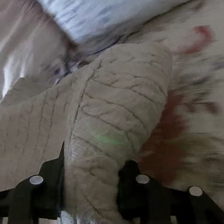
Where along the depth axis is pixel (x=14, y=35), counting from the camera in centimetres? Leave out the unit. 25.0
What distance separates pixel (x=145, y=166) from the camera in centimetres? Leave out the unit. 15.5
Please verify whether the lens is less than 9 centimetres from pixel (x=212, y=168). No.
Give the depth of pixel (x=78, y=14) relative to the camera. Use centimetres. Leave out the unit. 22.2
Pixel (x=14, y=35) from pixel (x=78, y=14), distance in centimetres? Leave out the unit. 12.6
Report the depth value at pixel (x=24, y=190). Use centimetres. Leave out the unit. 7.1
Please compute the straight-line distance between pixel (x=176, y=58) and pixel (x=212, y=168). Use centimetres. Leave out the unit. 12.3
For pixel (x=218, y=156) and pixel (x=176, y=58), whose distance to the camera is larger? pixel (x=176, y=58)
